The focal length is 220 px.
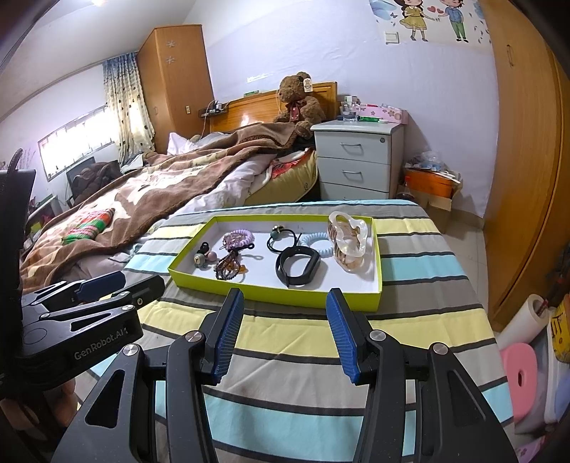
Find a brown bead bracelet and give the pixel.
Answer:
(230, 266)

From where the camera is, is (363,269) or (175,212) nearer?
(363,269)

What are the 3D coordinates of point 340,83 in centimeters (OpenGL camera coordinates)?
(37.7, 103.0, -115.2)

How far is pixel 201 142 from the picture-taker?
1.69m

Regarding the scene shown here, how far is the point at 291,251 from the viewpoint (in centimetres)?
30.7

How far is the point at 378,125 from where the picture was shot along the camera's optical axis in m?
0.88

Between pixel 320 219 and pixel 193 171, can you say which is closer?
pixel 320 219

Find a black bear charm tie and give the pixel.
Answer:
(200, 259)

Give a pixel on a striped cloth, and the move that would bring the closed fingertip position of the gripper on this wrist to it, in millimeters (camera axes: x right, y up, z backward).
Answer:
(303, 370), offset (17, -86, -48)

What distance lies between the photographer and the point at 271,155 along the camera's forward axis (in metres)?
1.03

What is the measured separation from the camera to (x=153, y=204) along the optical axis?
2.321ft

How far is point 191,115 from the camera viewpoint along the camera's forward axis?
185.1 centimetres

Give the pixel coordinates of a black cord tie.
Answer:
(281, 240)

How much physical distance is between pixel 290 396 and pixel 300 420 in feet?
0.08

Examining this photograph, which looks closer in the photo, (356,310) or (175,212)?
(356,310)

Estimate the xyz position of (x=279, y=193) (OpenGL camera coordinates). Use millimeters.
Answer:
(-17, 209, -981)

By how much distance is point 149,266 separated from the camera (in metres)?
0.34

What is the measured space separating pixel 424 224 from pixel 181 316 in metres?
0.40

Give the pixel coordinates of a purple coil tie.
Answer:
[239,238]

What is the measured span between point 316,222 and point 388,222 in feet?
0.42

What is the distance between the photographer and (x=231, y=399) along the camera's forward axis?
0.518 ft

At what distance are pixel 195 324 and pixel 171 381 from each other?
20.4cm

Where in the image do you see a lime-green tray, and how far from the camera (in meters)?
(257, 293), 0.242 meters
